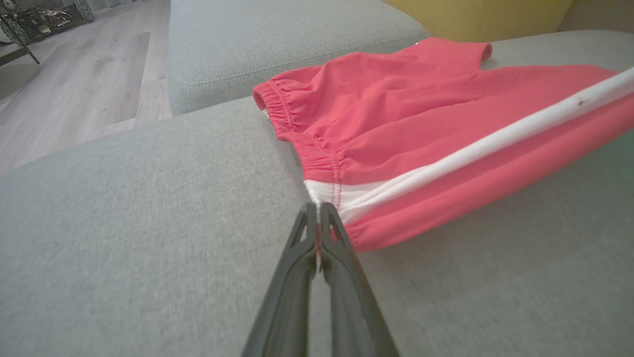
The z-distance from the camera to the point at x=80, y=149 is 0.254 metres.
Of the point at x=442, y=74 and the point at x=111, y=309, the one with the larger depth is the point at x=442, y=74.
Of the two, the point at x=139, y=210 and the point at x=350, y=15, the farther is the point at x=350, y=15.
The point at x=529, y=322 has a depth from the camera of 0.114 metres.
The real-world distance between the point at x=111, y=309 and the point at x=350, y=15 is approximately 0.588 metres.
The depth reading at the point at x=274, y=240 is 0.150 metres.
